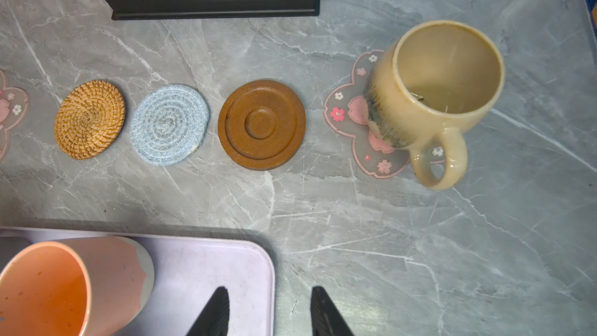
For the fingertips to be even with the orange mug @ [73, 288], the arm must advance four inches.
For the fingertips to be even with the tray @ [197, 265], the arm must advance five inches.
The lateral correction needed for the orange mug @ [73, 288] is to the left.
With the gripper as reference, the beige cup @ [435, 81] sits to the right.
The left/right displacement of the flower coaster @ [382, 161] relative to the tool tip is five inches right.
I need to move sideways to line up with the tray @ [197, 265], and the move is three inches left.
